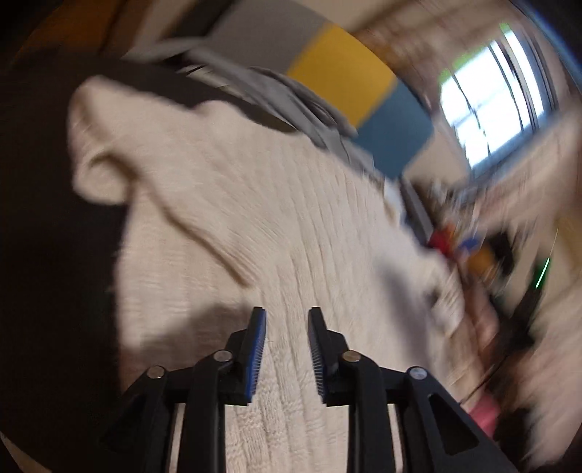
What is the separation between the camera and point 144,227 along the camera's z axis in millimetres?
131

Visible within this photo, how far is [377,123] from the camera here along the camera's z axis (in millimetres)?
834

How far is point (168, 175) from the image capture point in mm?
152

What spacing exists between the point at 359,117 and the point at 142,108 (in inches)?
35.86

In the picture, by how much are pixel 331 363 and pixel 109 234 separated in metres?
0.150

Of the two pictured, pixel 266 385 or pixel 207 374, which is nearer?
pixel 207 374

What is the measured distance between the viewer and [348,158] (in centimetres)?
72.0

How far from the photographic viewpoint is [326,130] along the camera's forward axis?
2.432 feet

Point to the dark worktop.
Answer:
(54,254)

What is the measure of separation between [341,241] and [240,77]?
2.169 feet

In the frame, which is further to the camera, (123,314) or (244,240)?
(244,240)

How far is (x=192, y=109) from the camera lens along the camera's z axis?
23.4 cm

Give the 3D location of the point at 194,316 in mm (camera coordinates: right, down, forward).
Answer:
(-54, 38, 123)

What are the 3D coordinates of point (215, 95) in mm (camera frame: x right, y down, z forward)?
(-117, -265, 295)

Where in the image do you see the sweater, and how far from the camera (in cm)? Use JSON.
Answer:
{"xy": [291, 226], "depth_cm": 20.5}

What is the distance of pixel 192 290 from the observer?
0.129m

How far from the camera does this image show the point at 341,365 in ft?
0.242

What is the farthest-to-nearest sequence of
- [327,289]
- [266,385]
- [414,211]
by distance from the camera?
1. [414,211]
2. [327,289]
3. [266,385]

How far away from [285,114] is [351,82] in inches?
15.58
